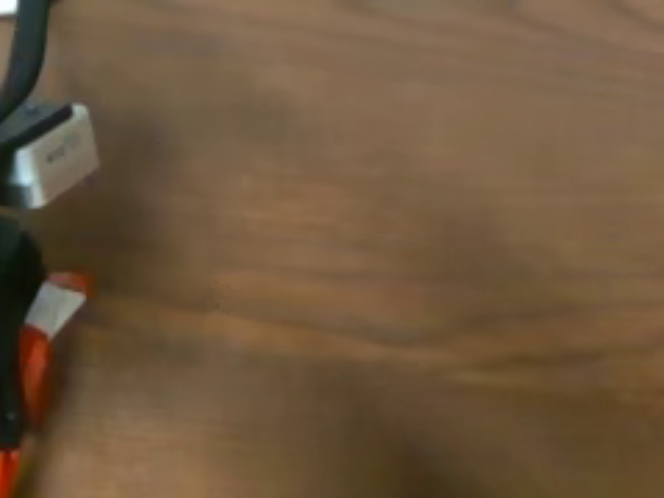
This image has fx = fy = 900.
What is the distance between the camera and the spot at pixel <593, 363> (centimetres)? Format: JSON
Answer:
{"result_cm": 42.8}
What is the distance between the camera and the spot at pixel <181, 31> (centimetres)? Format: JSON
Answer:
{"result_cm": 52.7}
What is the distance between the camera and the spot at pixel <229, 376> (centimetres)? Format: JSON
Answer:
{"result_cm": 40.2}
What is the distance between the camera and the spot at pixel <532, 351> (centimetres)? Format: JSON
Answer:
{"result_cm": 42.7}
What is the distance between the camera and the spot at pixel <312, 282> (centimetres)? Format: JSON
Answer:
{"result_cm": 43.6}
